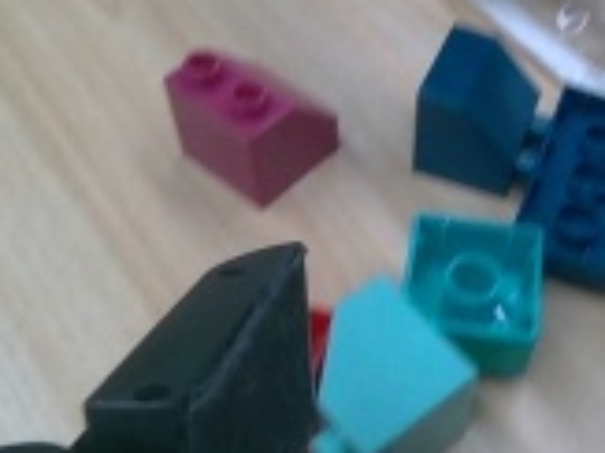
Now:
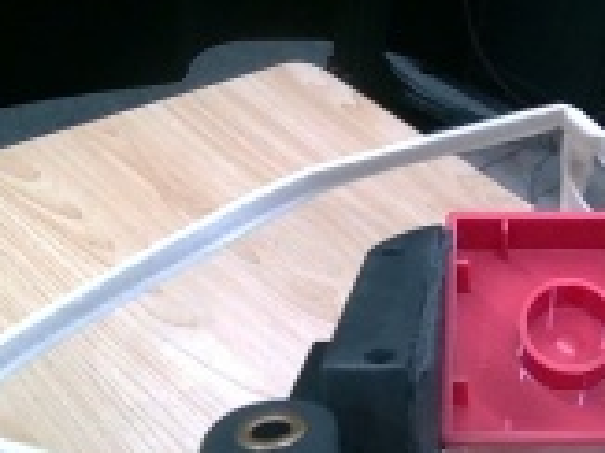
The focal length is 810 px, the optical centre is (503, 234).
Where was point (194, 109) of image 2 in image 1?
out of view
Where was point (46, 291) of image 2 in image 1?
out of view
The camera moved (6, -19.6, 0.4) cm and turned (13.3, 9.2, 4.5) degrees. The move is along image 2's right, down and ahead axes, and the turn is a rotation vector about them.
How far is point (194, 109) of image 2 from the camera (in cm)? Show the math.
Match in image 1: out of view, so can't triangulate
Depth ~ 59.6 cm
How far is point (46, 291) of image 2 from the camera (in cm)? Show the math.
Match in image 1: out of view, so can't triangulate
Depth ~ 43.5 cm
